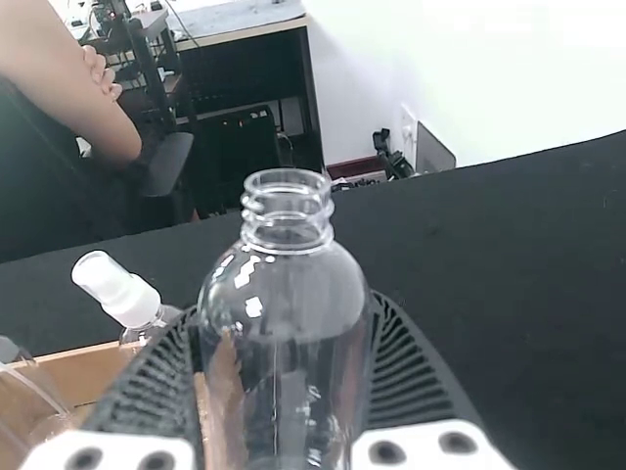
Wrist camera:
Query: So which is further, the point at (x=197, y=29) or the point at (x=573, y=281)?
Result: The point at (x=197, y=29).
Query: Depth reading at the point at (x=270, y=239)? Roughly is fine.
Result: 4 in.
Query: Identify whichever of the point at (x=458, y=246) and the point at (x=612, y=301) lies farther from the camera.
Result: The point at (x=458, y=246).
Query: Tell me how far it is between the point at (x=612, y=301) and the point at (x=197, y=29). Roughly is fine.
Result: 57 in.
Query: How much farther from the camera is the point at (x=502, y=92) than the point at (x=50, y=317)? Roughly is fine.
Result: 17 in.
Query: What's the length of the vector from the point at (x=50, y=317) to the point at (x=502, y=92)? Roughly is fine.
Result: 31 in.
